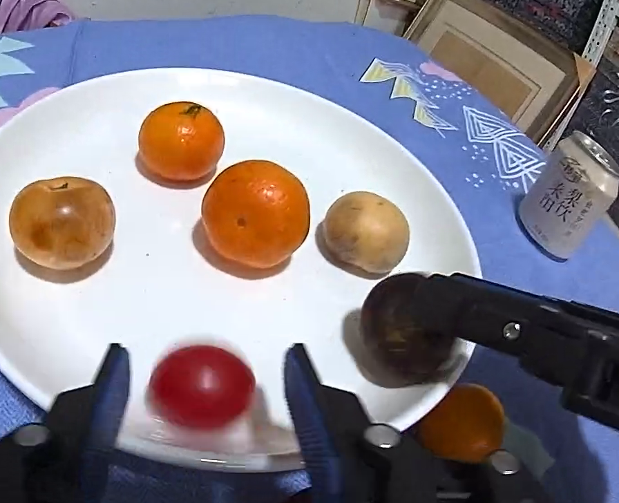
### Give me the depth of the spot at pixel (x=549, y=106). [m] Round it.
1.00 m

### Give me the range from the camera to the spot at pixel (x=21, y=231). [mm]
134 mm

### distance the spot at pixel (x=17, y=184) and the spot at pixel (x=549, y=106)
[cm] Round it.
122 cm

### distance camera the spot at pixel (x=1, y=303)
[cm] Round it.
12 cm

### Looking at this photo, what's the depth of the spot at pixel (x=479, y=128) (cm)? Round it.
43 cm

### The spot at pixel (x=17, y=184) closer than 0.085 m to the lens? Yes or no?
no

